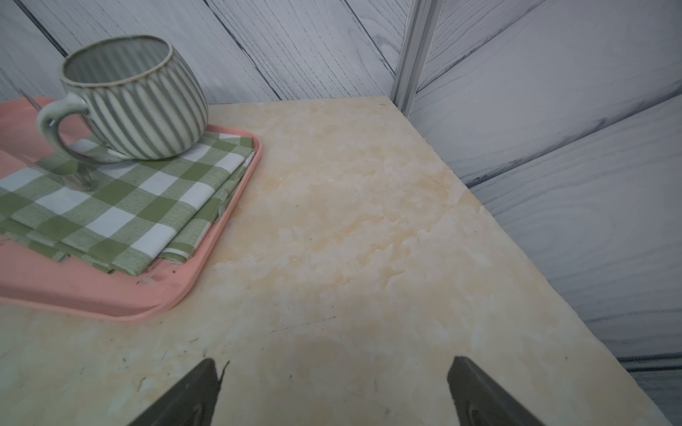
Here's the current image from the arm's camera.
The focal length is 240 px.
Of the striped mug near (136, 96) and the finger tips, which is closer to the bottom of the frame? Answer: the finger tips
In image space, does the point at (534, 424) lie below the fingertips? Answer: yes
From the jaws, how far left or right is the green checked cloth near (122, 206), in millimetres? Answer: left by 182 mm
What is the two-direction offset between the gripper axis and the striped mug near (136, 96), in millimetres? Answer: left by 177 mm, up by 86 mm
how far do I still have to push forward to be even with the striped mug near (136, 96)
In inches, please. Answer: about 6.6 in
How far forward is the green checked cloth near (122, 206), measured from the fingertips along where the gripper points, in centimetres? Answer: about 12.1 cm
